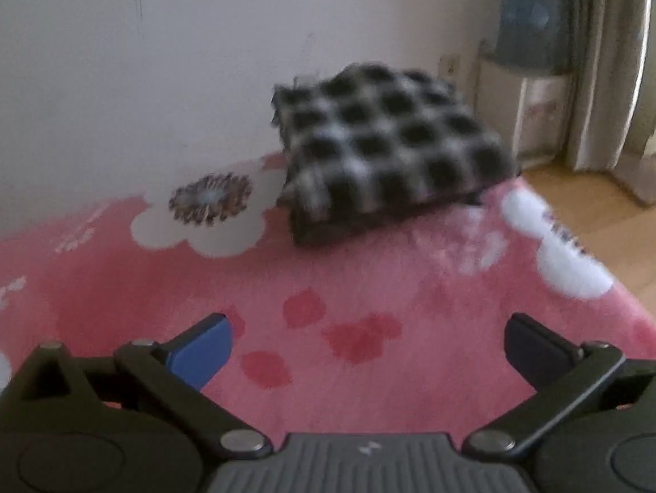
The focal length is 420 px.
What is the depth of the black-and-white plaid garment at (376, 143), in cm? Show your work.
Actual span ≈ 25.3 cm
Endpoints: (286, 168), (475, 116)
Span in pixels = √((475 − 286)² + (168 − 116)²) = 196 px
Depth = focal length × actual span / span in pixels = 420 × 25.3 / 196 = 54.2 cm
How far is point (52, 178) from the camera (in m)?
1.180
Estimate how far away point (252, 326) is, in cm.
42.1
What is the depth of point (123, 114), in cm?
116.8
